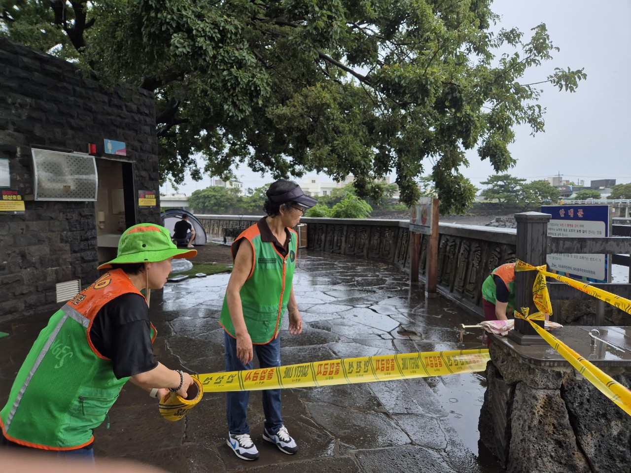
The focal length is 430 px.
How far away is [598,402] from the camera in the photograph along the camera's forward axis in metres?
2.44

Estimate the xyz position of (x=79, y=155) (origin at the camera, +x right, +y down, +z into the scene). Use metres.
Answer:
(-3.76, -1.29, 6.86)

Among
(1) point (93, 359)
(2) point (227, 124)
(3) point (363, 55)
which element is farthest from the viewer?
(2) point (227, 124)

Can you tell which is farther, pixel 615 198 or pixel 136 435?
pixel 615 198

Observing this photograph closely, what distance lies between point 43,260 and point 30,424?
5.72 m

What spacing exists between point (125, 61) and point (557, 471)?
288 inches

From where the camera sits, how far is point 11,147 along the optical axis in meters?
5.88

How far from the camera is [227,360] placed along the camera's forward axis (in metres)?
2.76

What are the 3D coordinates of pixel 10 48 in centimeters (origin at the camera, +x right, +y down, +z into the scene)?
(-417, -257, 588)

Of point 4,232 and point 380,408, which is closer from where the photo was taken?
point 380,408

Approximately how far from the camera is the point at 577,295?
9.93 ft

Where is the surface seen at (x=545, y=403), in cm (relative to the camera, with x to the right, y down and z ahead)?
(129, 94, 241)

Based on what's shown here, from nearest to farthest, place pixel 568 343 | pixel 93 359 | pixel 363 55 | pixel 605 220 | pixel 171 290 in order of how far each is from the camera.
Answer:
pixel 93 359 < pixel 568 343 < pixel 605 220 < pixel 171 290 < pixel 363 55

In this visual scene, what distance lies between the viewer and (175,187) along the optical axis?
1998 cm

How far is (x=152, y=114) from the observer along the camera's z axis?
8727mm

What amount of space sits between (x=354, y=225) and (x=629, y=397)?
1176cm

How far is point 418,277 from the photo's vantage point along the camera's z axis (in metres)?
8.82

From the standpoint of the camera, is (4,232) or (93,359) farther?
(4,232)

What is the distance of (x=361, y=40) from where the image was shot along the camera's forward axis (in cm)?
945

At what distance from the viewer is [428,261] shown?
756 cm

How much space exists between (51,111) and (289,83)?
4.36m

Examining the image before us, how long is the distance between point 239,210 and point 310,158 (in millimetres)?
35031

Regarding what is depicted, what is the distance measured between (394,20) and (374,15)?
2.08ft
